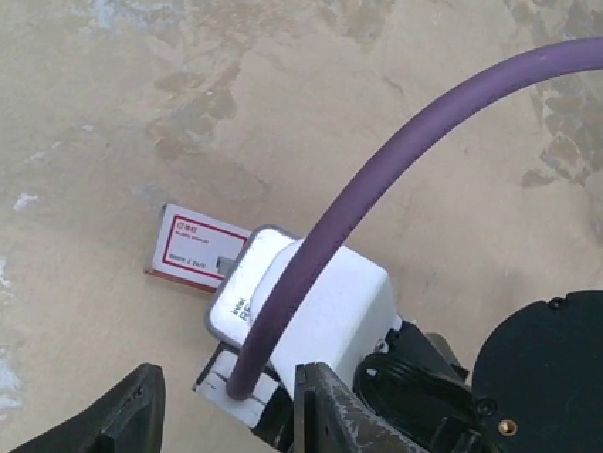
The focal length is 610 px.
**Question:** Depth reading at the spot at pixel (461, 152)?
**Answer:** Close to 43.2 centimetres.

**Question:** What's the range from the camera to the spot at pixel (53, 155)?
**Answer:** The camera is 31.5 centimetres from the spot at pixel (53, 155).

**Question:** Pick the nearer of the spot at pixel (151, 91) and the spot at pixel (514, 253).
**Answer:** I'd say the spot at pixel (151, 91).

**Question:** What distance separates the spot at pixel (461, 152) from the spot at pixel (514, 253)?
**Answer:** About 8.1 centimetres.

